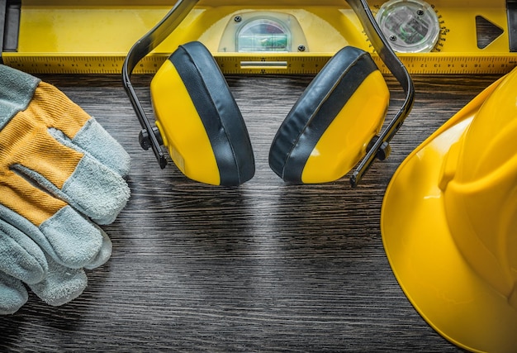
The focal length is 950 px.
The yellow plastic housing at <182, 126> sits 650 mm from the camera.
The distance separating the yellow ear cup at <201, 118> and the yellow plastic housing at <182, 126> is roughly 15 mm.
Point <153, 130> sits 670 mm from the camera.
Of point <477, 26> and the yellow ear cup at <201, 118>, the more distant from the viewpoint is point <477, 26>.
